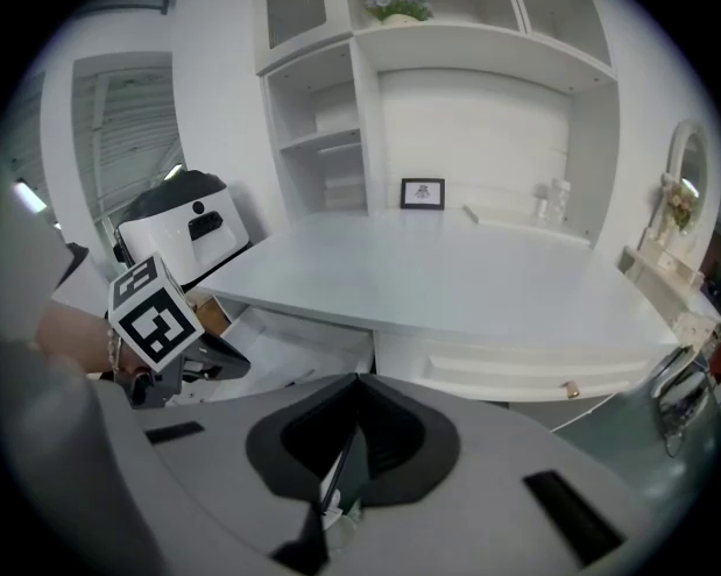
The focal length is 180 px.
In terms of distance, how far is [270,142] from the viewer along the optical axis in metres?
0.40

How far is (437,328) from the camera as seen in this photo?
0.15 m

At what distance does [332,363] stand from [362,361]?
0.363 feet

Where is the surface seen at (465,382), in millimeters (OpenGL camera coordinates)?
(141, -127, -198)

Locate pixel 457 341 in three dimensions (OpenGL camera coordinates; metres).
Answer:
(0.092, -0.051, -0.150)

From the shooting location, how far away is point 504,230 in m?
0.35

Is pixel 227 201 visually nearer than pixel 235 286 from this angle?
No

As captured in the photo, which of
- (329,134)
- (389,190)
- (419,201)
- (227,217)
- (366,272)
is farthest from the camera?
(227,217)

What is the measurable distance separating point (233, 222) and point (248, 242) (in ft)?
0.44

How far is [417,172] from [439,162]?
86 millimetres

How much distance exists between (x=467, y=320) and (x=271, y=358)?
40.0cm

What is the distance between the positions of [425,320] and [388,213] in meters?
0.44

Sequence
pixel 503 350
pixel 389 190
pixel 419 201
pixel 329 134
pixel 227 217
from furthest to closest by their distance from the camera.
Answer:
1. pixel 227 217
2. pixel 389 190
3. pixel 419 201
4. pixel 329 134
5. pixel 503 350

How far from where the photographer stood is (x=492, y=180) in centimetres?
46.8

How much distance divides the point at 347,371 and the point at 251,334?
27.2 cm

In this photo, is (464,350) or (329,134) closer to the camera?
(464,350)

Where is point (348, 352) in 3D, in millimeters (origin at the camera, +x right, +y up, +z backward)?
(-25, -138, -362)

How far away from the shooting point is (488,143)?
40.3cm

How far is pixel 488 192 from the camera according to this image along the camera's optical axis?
49.0cm

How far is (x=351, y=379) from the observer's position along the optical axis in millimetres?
95

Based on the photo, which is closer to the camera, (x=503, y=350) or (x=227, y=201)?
(x=503, y=350)

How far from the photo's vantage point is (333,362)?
350 mm

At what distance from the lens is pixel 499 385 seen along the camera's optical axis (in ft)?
0.60
